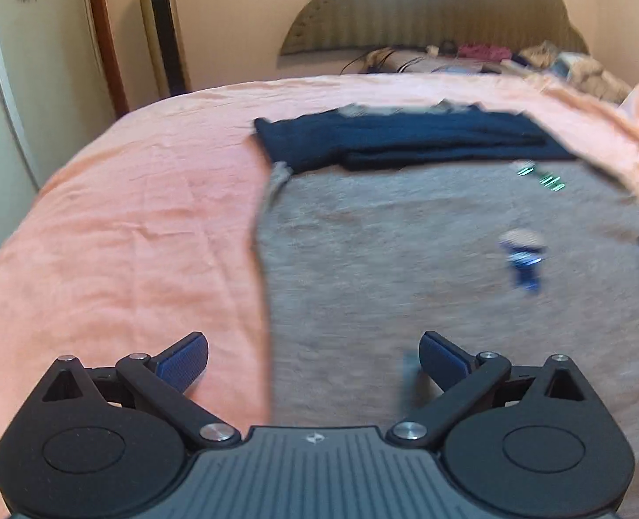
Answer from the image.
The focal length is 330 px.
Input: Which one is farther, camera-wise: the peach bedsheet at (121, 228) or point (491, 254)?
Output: The peach bedsheet at (121, 228)
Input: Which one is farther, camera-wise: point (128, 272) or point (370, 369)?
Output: Point (128, 272)
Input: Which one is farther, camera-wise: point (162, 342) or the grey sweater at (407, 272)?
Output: The grey sweater at (407, 272)
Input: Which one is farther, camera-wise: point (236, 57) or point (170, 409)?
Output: Point (236, 57)
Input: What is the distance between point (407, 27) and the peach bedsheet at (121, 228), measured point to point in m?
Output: 1.541 meters
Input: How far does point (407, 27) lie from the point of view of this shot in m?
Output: 1.213 meters
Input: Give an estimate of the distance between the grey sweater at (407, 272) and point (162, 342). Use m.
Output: 0.152 meters
